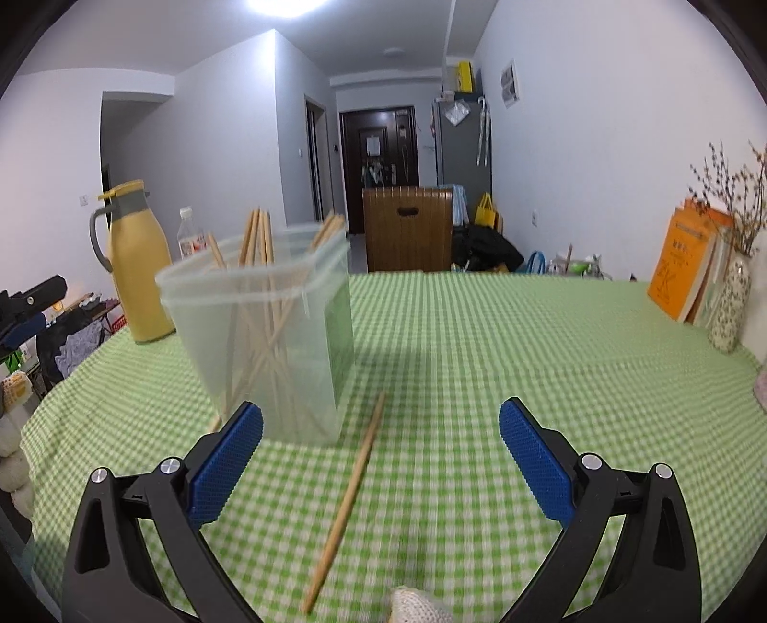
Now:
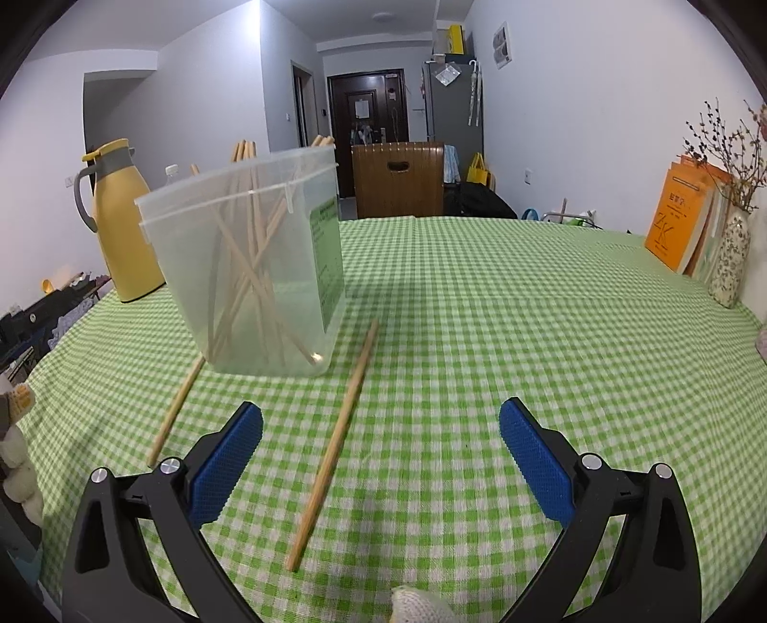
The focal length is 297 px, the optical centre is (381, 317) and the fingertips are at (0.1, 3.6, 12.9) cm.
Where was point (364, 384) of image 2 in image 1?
[371, 456]
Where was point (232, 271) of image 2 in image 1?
[248, 345]
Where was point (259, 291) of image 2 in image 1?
[275, 367]
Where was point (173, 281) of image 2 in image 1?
[192, 353]
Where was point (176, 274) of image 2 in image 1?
[196, 348]
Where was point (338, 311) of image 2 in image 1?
[348, 381]
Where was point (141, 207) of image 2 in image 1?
[162, 285]
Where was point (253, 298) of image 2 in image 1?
[269, 372]
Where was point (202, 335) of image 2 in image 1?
[219, 399]
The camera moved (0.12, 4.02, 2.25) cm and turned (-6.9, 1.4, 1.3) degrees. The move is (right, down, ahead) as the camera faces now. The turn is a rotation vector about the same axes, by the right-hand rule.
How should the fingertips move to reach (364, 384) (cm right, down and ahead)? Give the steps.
Match in image 1: (371, 456)
Lens distortion: too large to triangulate
Depth ~ 23.6 cm
Right of the camera ~ -1.4 cm
Down from the camera ~ 5.5 cm
Offset = (right, down, depth) - fingertips = (-1.4, 5.5, 23.6) - (0.1, 3.6, 12.9) = (-1.5, 1.9, 10.7) cm
If I closed now, would that point be between the fingertips? no
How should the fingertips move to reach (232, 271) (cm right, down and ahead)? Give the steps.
Match in image 1: (248, 345)
Lens distortion: too large to triangulate
Depth ~ 18.7 cm
Right of the camera ~ -10.5 cm
Down from the camera ~ -3.2 cm
Offset = (right, down, depth) - fingertips = (-10.5, -3.2, 18.7) - (0.1, 3.6, 12.9) = (-10.6, -6.8, 5.8) cm
If I closed now, would that point be between the fingertips? no
